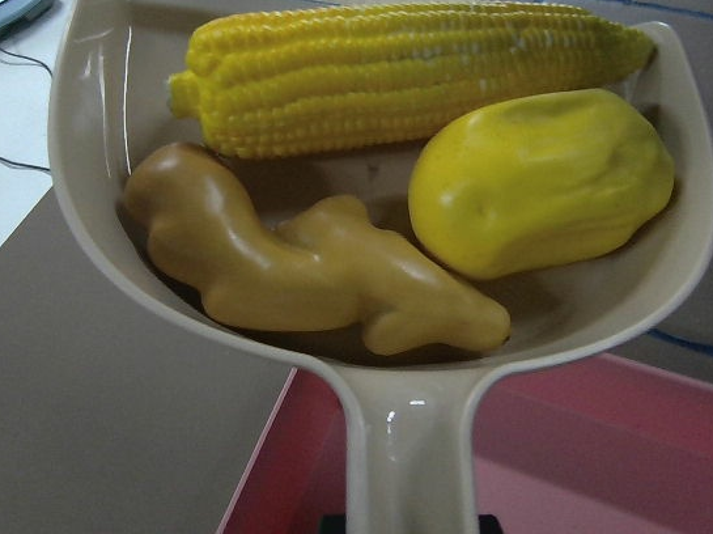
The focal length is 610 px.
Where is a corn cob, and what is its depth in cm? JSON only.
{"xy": [288, 83], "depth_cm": 19.6}
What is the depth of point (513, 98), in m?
0.210
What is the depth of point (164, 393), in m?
0.511
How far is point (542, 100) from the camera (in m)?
0.201
